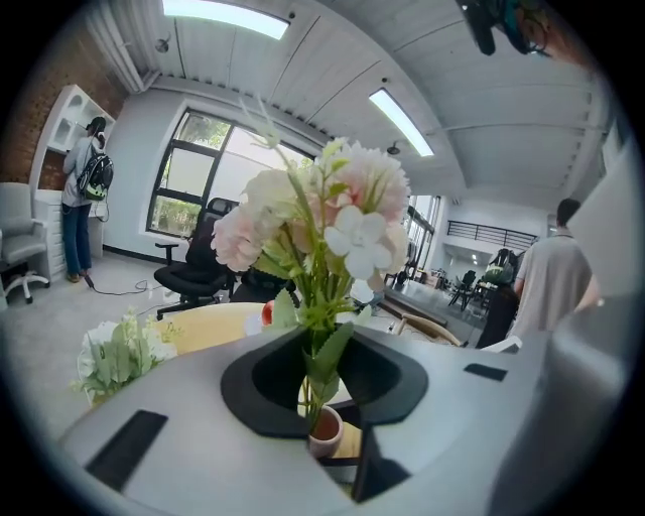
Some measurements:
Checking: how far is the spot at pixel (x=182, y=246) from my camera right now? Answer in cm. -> roughly 188.5 cm
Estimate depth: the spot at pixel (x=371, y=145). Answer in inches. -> roughly 96.4 in
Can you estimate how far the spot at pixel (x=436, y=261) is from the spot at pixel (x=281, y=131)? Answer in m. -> roughly 6.433 m
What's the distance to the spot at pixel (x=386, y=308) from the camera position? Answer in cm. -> roughly 268.2 cm
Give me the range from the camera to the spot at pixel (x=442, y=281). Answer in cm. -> roughly 498.6 cm
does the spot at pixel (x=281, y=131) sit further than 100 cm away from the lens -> yes
